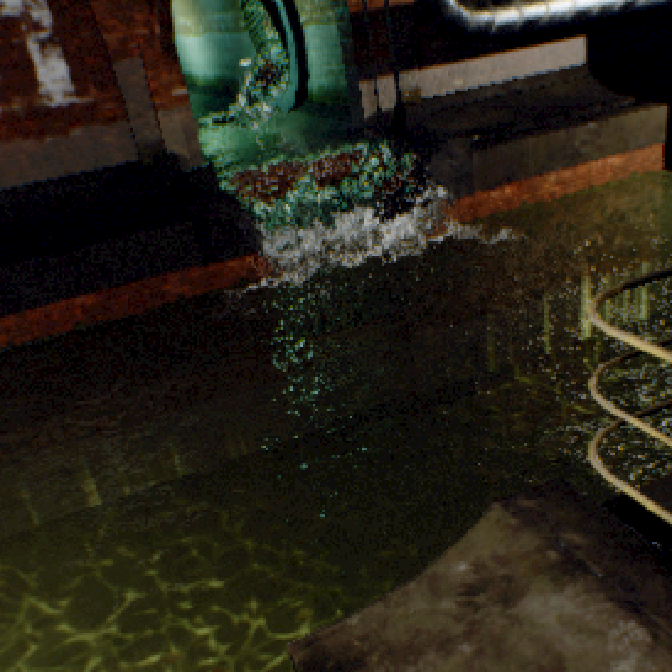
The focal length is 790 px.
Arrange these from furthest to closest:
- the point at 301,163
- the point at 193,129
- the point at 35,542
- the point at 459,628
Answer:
the point at 301,163 > the point at 193,129 > the point at 35,542 > the point at 459,628

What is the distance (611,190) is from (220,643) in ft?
36.5

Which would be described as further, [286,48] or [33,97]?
[286,48]

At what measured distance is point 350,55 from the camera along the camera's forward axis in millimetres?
15687

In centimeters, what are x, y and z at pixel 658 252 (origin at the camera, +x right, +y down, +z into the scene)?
(678, -166, 1655)

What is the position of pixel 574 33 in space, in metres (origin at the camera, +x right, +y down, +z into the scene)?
(4.93, -6.03, 16.95)

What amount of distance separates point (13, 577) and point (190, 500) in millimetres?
3071

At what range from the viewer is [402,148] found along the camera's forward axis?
1509cm

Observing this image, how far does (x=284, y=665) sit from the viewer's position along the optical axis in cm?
1067

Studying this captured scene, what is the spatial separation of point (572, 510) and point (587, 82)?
1499 cm

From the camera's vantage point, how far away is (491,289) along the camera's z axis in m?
15.3

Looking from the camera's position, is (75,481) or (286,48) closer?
(75,481)

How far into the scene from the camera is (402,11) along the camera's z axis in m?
15.3

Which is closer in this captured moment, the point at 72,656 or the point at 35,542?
the point at 72,656

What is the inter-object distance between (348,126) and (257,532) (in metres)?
9.17

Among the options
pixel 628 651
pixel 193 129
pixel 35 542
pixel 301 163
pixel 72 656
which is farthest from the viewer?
pixel 301 163

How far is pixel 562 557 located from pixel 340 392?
11435mm

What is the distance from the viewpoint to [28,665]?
11343 millimetres

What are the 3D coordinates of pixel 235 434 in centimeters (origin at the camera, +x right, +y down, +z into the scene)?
(-178, 184, 1417)

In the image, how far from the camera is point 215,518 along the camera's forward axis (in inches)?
532

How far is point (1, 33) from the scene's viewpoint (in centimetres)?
1335

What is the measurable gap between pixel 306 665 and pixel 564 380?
13.1 meters

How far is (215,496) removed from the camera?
13846mm
